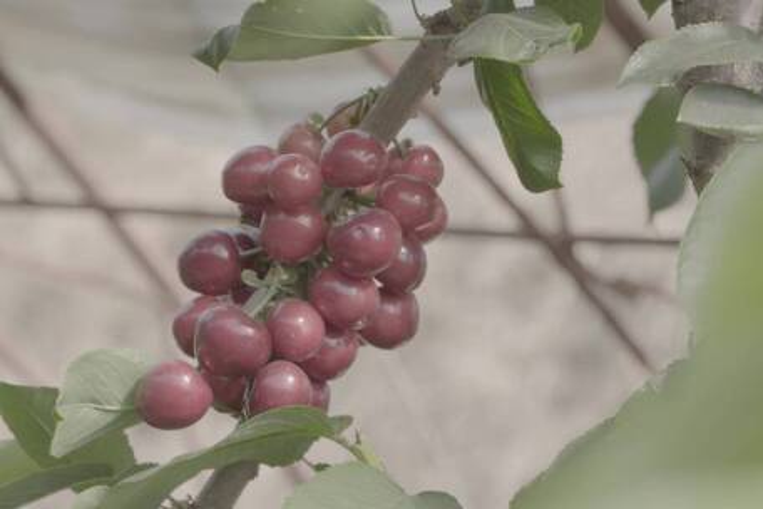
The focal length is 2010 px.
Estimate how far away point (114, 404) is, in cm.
68.0
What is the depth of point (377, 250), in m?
0.685
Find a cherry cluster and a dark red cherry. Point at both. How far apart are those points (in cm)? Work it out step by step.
Cherry cluster: at (298, 273), depth: about 72.2 cm
Dark red cherry: at (231, 342), depth: about 67.0 cm
Gap in the image plane: about 2.9 cm
Depth gap = 72.2 - 67.0 = 5.2 cm
Straight-line distance = sqrt(gap in the image plane^2 + depth gap^2) = sqrt(2.9^2 + 5.2^2) = 6.0 cm
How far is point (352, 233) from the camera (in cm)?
68.8
